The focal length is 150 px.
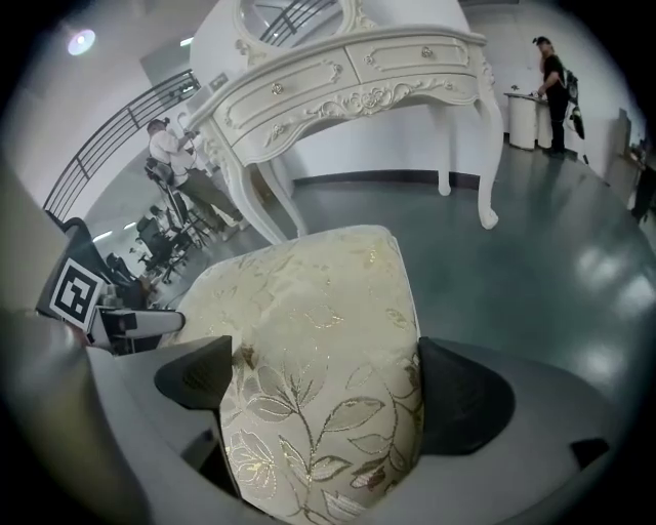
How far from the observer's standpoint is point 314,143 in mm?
1465

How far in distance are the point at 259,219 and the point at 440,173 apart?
1047 mm

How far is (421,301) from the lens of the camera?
0.514 metres

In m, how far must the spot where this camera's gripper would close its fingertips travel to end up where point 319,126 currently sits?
0.524

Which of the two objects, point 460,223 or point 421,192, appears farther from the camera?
point 421,192

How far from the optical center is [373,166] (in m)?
1.223

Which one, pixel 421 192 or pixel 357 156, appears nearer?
pixel 421 192

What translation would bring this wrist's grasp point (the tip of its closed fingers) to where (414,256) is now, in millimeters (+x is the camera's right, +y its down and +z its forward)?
(425, -82, 542)

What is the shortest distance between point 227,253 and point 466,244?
2014mm

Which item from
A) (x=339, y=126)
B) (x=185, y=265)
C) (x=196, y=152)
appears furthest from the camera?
(x=185, y=265)

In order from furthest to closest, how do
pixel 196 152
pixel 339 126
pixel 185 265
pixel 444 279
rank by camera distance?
pixel 185 265 > pixel 196 152 > pixel 339 126 > pixel 444 279

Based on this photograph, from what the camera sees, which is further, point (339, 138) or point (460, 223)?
point (339, 138)

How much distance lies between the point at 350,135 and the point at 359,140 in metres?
0.106

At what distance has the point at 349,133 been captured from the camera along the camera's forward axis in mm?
1139

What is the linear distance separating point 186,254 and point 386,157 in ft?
11.939

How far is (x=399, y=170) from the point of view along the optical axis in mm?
1081

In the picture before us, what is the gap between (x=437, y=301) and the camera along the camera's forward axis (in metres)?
0.485

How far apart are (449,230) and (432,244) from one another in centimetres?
14.4

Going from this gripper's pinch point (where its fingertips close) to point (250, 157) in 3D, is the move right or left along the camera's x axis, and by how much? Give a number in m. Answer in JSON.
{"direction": "left", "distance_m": 0.212}

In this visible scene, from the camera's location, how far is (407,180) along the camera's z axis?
1.085 m

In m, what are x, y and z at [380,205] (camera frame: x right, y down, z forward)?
(0.407, -0.410, 1.023)

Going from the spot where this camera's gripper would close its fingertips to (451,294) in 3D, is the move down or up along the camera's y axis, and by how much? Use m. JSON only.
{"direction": "down", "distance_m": 0.065}

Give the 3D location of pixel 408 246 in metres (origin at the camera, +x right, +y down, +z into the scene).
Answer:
(0.417, -0.082, 0.700)

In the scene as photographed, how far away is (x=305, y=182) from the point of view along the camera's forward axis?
6.694ft

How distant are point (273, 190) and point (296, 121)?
0.501m

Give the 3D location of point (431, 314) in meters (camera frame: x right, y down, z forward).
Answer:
(0.383, 0.182, 0.472)

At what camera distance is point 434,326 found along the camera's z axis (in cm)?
44.1
